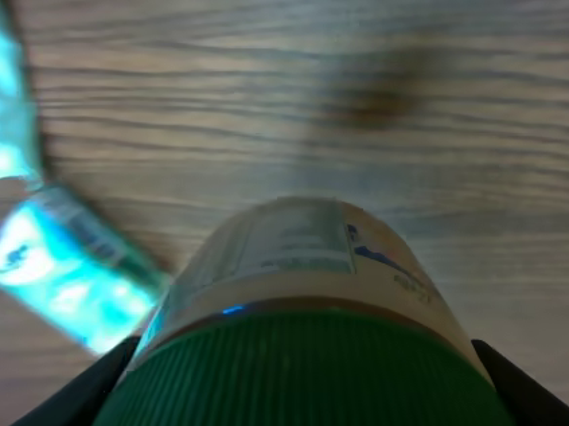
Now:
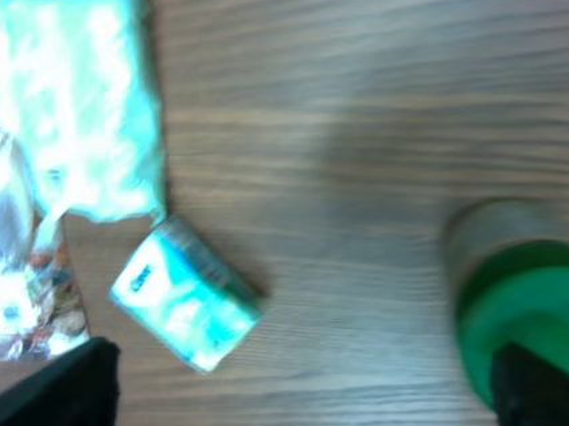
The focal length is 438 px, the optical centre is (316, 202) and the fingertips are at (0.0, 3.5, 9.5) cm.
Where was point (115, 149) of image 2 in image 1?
out of view
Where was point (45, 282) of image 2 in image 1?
out of view
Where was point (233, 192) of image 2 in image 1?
[123, 155]
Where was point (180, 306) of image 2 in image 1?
[68, 284]
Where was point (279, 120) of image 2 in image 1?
[167, 66]
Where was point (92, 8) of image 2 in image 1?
out of view
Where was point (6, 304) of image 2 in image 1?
out of view
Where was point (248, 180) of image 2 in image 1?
[139, 140]
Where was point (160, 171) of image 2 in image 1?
[30, 127]
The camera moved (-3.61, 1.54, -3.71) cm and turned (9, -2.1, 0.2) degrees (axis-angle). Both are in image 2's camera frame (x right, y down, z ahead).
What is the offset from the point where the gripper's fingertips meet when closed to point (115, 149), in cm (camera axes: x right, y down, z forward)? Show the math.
In image 1: out of view, so can't triangulate
Depth ≈ 22.3 cm
Right of the camera = (x − centre x) × depth ÷ focal length = (115 − 316) × 22.3 ÷ 438 = -10.2 cm
Down from the camera = (y − centre y) × depth ÷ focal length = (149 − 202) × 22.3 ÷ 438 = -2.7 cm
Offset = (right, down, depth) − fingertips = (-10.2, -2.7, 22.3) − (0.0, 3.5, 9.5) = (-10.2, -6.2, 12.8) cm
If I closed now, would that point be between the fingertips? no
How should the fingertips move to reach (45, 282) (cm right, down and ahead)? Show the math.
In image 1: out of view, so can't triangulate
Depth ≈ 26.6 cm
Right of the camera ≈ -16.7 cm
Down from the camera ≈ 5.0 cm
Offset = (right, down, depth) − fingertips = (-16.7, 5.0, 26.6) − (0.0, 3.5, 9.5) = (-16.7, 1.5, 17.1) cm
If I closed now, would that point be between the fingertips? no
